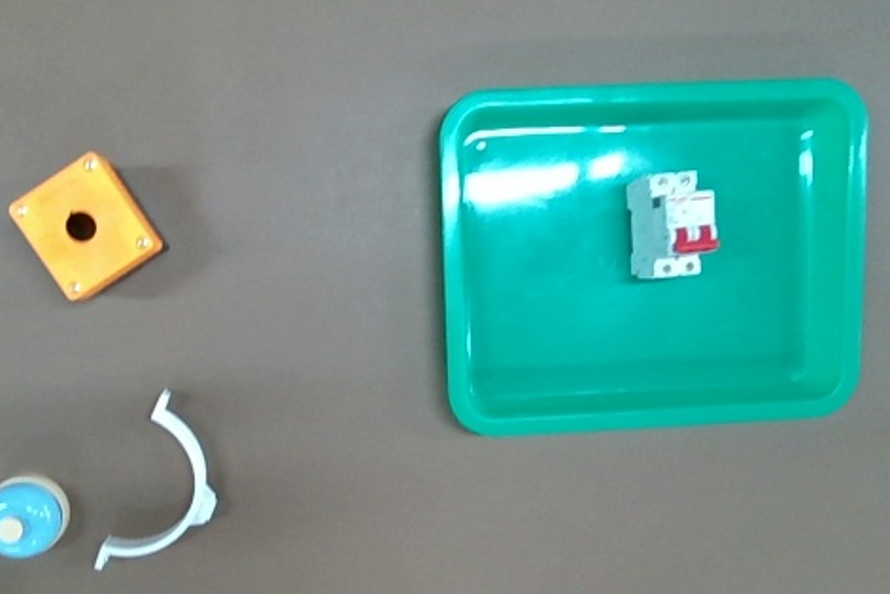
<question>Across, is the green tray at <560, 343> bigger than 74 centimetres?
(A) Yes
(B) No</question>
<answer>B</answer>
